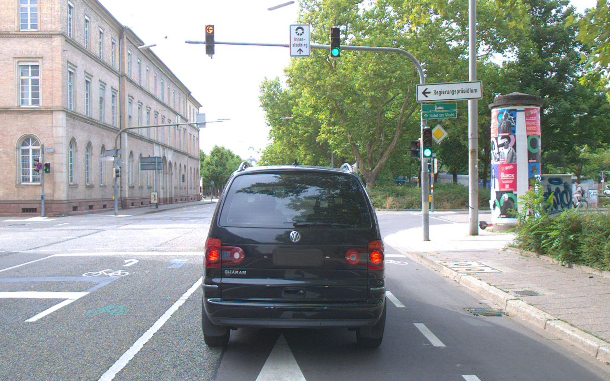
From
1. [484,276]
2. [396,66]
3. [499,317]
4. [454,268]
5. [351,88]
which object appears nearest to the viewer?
[499,317]

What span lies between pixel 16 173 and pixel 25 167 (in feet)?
2.32

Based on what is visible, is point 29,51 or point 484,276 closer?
point 484,276

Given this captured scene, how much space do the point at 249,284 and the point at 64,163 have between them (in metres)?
32.7

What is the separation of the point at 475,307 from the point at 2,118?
3351 centimetres

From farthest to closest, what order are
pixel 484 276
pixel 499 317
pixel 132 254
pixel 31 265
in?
pixel 132 254, pixel 31 265, pixel 484 276, pixel 499 317

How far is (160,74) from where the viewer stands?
61.4 metres

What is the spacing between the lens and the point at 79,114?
1478 inches

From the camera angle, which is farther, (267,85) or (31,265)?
(267,85)

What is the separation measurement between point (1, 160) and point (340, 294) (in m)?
34.5

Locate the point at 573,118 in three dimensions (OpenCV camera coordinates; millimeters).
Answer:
(17022, -4389, 38293)

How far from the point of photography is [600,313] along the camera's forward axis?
7064 mm

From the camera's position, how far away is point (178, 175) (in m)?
70.0

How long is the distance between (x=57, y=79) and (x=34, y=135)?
336 centimetres

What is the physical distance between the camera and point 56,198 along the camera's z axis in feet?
114

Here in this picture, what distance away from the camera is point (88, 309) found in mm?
7670

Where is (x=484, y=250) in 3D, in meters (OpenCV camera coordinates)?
(4.07, 1.29, 13.66)

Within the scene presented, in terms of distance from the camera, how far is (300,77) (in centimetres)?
3946

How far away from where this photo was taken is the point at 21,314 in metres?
7.34

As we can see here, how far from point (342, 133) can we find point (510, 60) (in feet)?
43.7

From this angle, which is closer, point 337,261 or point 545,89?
point 337,261

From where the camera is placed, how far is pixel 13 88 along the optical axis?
34.6m

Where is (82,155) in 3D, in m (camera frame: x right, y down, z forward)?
(-14.16, -2.10, 38.08)
